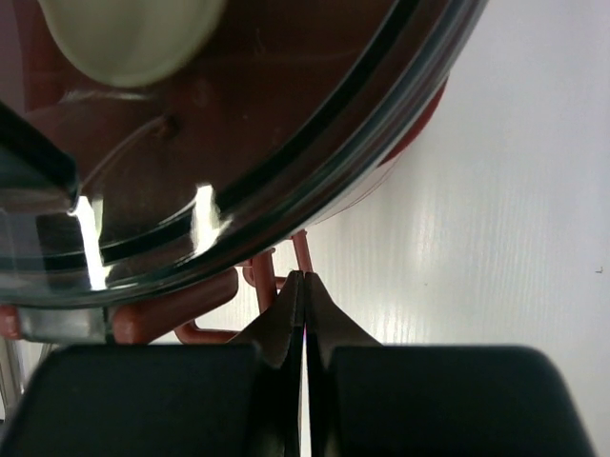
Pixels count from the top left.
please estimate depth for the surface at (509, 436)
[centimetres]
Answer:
2.9 cm.
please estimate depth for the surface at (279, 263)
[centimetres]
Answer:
30.6 cm.
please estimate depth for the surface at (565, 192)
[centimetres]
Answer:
25.8 cm.
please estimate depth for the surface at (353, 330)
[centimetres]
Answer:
8.8 cm.
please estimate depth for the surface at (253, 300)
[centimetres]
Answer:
31.6 cm.
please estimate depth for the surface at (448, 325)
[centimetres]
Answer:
28.5 cm.
